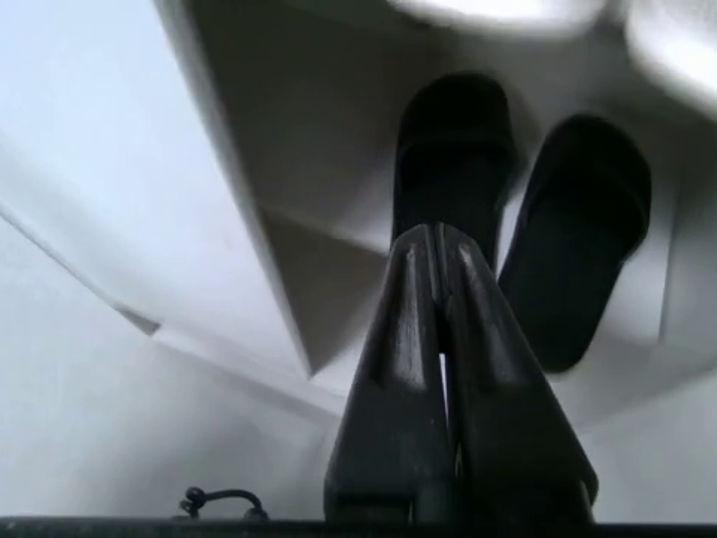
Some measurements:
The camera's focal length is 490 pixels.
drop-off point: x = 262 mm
What distance separates pixel x=674, y=114 from the camera? Round it.
33 centimeters
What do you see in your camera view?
A pair of black slippers sits on a white surface beside a white panel, with dark gripper fingers in front and blurry white objects at the top.
i need the depth for the black slippers seen at x=574, y=224
Round it.
29 centimeters
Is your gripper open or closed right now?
Closed, or nearly so.
Need the camera-distance difference: pixel x=278, y=450 minus pixel x=563, y=278. Round it.
37 centimeters
what depth is pixel x=559, y=147 at
Round it.
32 centimeters
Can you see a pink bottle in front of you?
No, there is no pink bottle in view.
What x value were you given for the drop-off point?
The drop-off point's x value is 262 mm.
